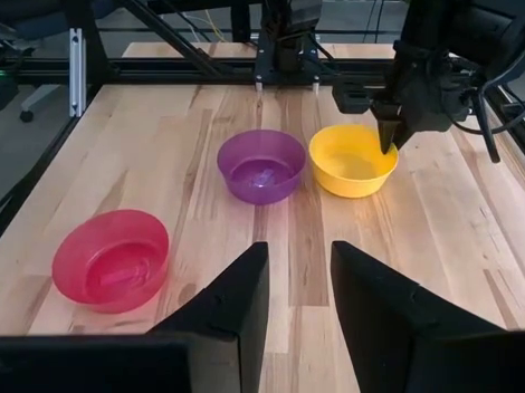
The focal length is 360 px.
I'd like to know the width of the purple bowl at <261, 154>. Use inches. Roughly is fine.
My estimate is 5 inches.
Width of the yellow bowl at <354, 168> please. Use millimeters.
Close to 116 millimeters.
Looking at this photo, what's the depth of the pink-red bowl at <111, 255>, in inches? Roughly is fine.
The depth is 17 inches.
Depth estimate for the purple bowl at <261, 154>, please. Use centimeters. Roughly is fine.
It's about 54 centimeters away.
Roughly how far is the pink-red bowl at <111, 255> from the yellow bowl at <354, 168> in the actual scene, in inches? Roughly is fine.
13 inches
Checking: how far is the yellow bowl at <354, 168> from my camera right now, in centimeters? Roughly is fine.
Maybe 52 centimeters.
